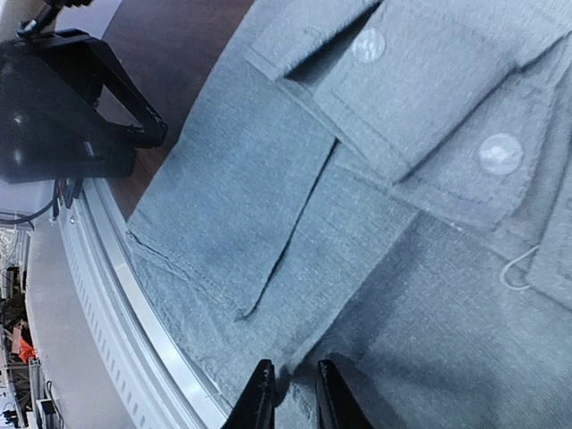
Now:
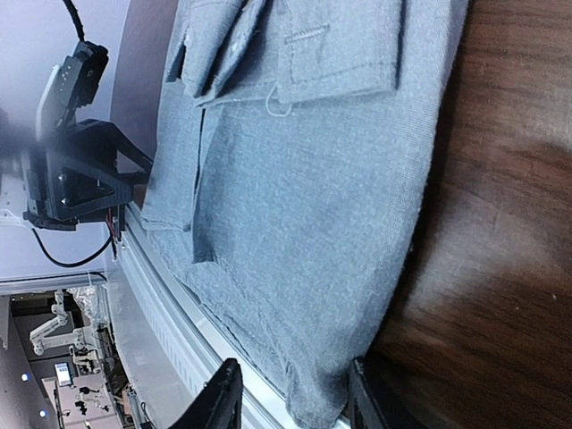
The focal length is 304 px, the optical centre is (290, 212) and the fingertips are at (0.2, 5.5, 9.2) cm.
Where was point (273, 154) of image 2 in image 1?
[469, 322]
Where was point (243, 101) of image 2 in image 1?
[450, 224]
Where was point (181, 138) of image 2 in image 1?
[245, 162]
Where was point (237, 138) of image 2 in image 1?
[411, 265]
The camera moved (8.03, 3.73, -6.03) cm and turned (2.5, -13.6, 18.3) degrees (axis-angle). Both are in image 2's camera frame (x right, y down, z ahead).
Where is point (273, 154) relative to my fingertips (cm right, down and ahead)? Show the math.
Same point in image 1: (469, 322)
Lens distortion: too large to triangulate
Estimated depth: about 11.6 cm
Right of the camera = (x - centre x) * depth / focal length = (273 - 290) * 11.6 / 304 = -0.6 cm
Down from the camera = (y - centre y) * depth / focal length = (154 - 212) * 11.6 / 304 = -2.2 cm
From the fingertips = (right, down, depth) - fingertips = (-0.6, -2.2, 11.6) - (0.2, 5.5, 9.2) = (-0.8, -7.7, 2.4) cm
Between the fingers? no
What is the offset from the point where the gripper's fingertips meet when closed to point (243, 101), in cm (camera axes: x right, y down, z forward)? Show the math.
Same point in image 1: (450, 224)
Lens distortion: large, but it mostly cancels out here
Corrected for the turn = (450, 224) rotated by (-2.5, 13.6, -18.3) degrees = (553, 168)
Disparity in x = 553 - 243 = 310 px
Pixels from centre = 553 - 290 = 263 px
Depth = (focal length * move right - pixels from centre * move ahead) / disparity = (304 * 8.03 - 263 * (-6.03)) / 310 = (2441.12 - (-1585.89)) / 310 = 4027.01 / 310 = 13.0 cm
Right of the camera: about -2.1 cm
Down from the camera: about -5.0 cm
From the fingertips = (right, down, depth) - fingertips = (-2.1, -5.0, 13.0) - (0.2, 5.5, 9.2) = (-2.3, -10.5, 3.8) cm
Between the fingers? no
